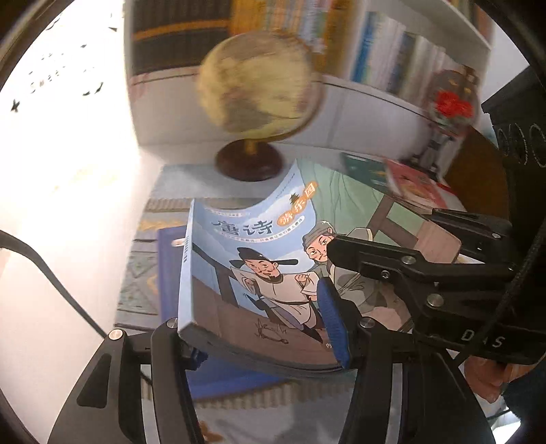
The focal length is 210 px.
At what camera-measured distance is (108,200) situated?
0.298 meters

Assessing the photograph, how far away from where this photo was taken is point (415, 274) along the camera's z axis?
0.236 ft

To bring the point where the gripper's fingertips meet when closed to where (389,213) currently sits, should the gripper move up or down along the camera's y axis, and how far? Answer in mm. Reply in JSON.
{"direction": "up", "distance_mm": 44}

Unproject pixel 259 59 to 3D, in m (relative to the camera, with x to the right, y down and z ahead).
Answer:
(-0.014, -0.205, 0.194)

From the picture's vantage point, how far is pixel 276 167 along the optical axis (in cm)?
38.5

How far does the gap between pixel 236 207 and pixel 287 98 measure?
0.584ft

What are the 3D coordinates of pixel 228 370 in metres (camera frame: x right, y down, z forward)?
(-0.044, 0.147, 0.177)

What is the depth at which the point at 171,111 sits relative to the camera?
371 mm

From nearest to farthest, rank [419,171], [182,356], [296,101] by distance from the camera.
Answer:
[182,356]
[296,101]
[419,171]

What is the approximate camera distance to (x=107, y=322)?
180 mm

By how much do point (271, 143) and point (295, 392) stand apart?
0.473 m

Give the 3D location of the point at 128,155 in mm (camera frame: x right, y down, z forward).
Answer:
(-336, -171, 390)

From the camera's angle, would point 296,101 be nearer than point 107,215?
Yes

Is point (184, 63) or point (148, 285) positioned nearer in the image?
point (148, 285)

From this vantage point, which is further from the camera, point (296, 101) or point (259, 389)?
point (296, 101)

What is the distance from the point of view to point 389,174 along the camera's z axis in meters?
0.430

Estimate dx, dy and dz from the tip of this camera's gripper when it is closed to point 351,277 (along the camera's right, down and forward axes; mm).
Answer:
(52, -4, -7)

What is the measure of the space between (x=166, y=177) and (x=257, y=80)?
243 mm

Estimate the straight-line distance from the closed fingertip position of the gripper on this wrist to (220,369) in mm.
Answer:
131

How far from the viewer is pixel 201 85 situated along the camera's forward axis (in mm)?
230

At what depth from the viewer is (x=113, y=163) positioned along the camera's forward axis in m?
0.369

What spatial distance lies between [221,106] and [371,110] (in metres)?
0.377

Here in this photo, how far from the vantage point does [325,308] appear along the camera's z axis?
97 millimetres

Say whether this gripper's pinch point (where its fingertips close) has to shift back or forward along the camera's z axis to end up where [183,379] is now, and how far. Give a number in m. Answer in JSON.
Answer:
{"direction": "back", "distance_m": 0.081}

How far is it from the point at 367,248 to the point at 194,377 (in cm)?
20.4

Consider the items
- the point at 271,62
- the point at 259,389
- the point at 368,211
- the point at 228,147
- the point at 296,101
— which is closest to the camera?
the point at 368,211

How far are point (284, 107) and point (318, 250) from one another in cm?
19.7
